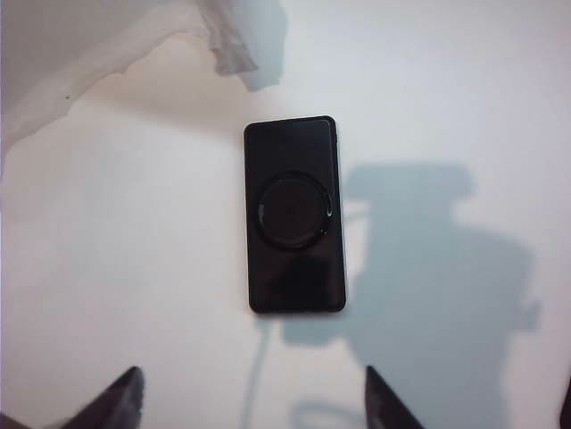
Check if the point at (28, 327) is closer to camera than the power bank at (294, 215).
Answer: no
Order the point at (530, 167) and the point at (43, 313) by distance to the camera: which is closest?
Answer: the point at (530, 167)
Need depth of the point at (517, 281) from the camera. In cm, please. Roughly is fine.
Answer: approximately 28 centimetres
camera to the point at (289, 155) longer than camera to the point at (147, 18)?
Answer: no
